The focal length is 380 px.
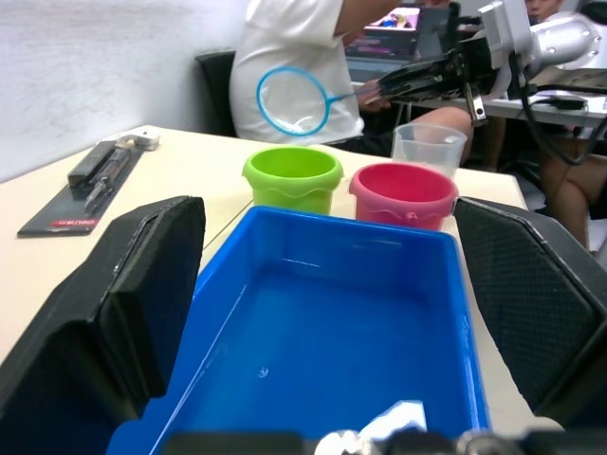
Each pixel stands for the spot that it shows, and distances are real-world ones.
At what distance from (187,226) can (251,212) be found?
0.267m

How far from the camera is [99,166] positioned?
0.593 m

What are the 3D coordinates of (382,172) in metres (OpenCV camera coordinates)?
(0.093, -0.062, 0.440)

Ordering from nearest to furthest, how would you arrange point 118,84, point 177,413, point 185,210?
point 185,210 → point 177,413 → point 118,84

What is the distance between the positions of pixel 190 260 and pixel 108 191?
53.9 cm

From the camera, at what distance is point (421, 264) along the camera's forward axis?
0.334 meters

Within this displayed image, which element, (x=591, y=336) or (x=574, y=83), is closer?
(x=591, y=336)

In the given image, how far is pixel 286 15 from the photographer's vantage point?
0.832 m

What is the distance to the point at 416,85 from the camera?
39.3 cm

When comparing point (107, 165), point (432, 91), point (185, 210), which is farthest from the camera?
point (107, 165)

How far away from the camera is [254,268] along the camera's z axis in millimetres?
362

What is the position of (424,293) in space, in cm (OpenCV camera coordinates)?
(11.0, 6.2, 33.9)

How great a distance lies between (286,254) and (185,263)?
28.8 centimetres

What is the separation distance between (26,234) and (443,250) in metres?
0.482

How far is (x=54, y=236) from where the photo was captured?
454 millimetres

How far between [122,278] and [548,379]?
2.88 inches

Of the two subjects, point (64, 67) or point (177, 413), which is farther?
point (64, 67)

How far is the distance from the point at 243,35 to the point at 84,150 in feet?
1.508

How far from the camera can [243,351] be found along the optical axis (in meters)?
0.291

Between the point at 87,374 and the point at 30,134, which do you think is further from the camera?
the point at 30,134

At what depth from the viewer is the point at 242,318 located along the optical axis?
0.323m

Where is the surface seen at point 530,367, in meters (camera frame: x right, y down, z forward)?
(0.042, 0.026, 0.068)

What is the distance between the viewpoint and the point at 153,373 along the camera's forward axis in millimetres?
67
